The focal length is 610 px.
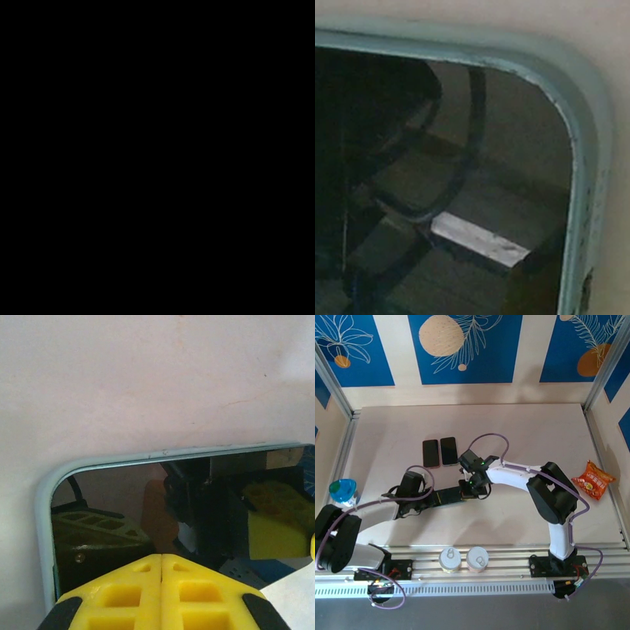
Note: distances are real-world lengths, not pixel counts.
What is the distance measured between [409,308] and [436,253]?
0.038ft

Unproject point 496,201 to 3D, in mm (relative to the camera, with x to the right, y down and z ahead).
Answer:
(3, 6, 88)

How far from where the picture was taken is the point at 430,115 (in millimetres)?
89

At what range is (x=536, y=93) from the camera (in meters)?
0.082

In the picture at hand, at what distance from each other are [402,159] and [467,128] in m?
0.012

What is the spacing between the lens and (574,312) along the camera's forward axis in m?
0.087

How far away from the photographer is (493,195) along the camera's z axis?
0.088 metres

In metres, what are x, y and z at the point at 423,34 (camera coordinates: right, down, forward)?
(-0.007, -0.017, 0.090)

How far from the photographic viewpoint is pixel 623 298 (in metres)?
0.087

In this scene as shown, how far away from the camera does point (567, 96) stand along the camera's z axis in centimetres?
8.1

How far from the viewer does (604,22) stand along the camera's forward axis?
0.080m

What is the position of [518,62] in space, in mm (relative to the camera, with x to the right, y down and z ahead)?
(6, -12, 83)

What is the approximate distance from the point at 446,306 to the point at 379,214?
1.8 centimetres

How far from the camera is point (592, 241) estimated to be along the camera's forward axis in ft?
0.278

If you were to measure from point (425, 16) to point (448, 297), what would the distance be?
0.138 feet

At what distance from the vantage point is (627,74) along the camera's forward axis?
8.0 centimetres
